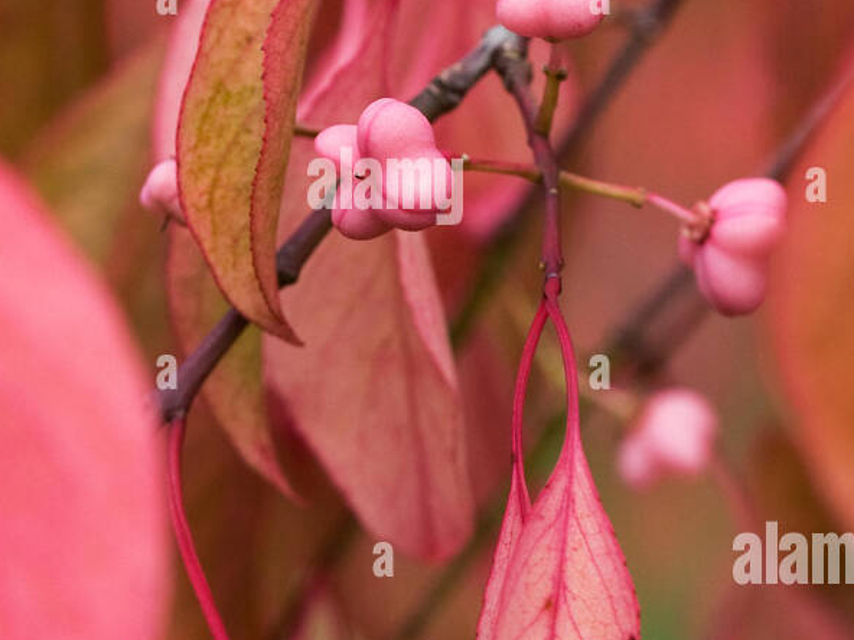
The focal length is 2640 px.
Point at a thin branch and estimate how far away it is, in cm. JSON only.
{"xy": [320, 222], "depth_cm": 24.1}
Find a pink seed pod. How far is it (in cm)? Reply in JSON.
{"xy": [737, 244], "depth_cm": 24.1}
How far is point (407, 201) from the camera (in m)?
0.219
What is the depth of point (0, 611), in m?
0.183
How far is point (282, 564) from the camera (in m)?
0.301
